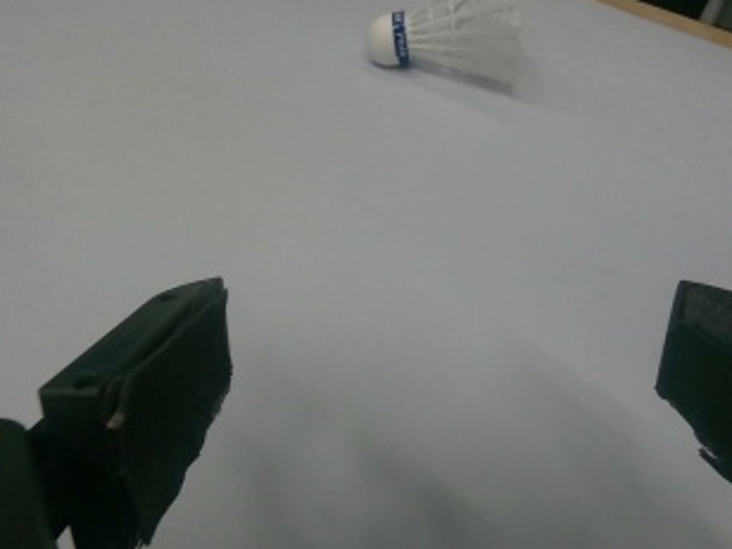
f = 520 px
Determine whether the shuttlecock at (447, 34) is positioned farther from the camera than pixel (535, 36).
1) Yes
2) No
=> 2)
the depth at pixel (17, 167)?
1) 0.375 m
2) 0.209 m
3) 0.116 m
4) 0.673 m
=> 2)
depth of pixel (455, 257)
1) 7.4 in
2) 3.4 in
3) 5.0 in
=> 1)
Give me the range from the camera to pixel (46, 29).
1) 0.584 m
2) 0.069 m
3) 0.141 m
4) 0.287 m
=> 4)
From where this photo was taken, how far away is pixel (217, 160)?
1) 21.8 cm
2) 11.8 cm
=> 1)
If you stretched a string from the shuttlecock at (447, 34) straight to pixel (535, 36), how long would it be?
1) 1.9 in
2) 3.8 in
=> 2)
